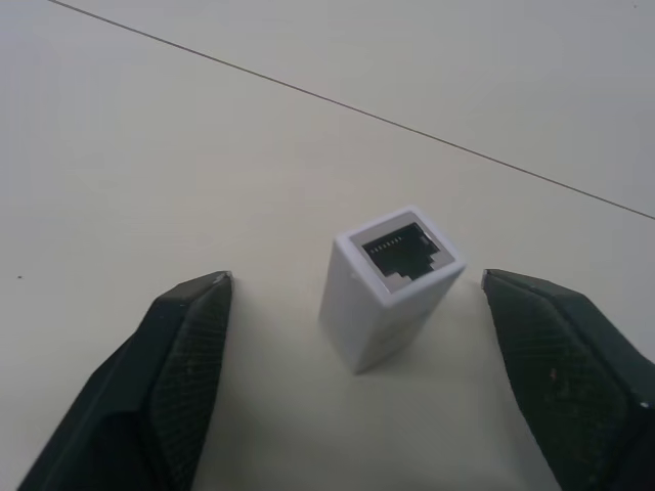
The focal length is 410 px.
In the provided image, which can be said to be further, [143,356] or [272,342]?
[272,342]

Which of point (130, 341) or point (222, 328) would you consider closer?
point (130, 341)

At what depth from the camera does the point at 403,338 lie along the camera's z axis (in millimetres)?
87

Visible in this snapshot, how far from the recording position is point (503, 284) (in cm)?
9.2

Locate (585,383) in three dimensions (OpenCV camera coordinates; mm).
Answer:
(40, 21, 63)

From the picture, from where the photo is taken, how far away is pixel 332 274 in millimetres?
86

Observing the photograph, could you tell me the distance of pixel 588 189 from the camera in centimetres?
13.8

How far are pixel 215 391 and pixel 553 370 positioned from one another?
0.06 m

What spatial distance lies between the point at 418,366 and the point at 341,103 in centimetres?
9.9

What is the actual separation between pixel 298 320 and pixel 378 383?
0.02 meters

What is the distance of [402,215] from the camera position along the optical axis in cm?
8.5

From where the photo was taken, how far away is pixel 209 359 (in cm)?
7.8

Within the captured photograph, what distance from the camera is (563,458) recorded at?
2.66 inches

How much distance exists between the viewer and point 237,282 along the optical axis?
0.333 ft

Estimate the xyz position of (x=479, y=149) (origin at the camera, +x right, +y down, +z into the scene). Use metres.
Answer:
(0.054, -0.035, 0.143)

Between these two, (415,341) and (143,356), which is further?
(415,341)

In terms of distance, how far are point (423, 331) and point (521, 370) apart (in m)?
0.02

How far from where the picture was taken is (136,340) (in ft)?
0.21

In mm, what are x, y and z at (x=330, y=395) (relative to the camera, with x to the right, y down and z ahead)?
(0, 33, 89)

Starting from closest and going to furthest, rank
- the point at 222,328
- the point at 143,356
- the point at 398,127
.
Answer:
1. the point at 143,356
2. the point at 222,328
3. the point at 398,127

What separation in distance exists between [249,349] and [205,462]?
2.4 cm

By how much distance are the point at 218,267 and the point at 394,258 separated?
4.8cm

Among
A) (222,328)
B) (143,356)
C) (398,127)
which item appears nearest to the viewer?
(143,356)
